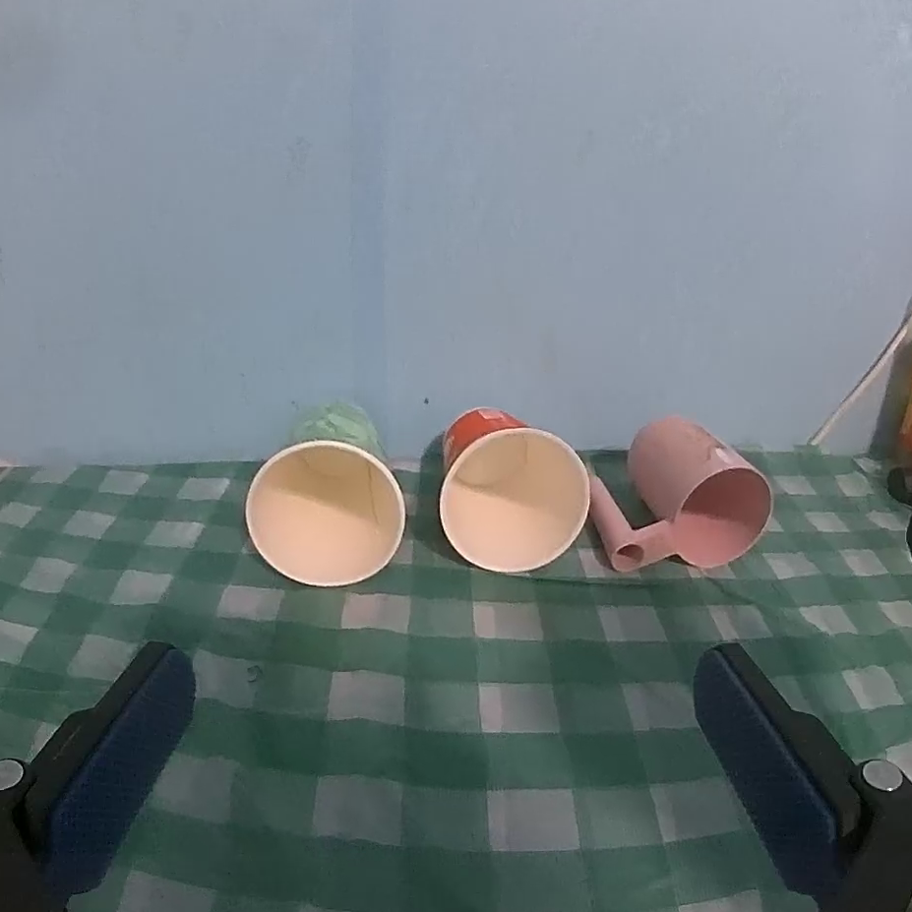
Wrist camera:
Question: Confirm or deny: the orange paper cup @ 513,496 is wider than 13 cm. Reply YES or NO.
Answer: NO

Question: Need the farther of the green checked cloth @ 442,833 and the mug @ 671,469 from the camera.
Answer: It's the mug.

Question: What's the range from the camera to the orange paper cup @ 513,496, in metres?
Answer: Somewhere near 0.374 m.

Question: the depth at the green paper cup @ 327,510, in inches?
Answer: Estimated at 14.6 in.

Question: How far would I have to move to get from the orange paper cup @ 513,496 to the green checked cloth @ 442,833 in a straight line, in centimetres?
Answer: Around 21.5 cm, point to point.

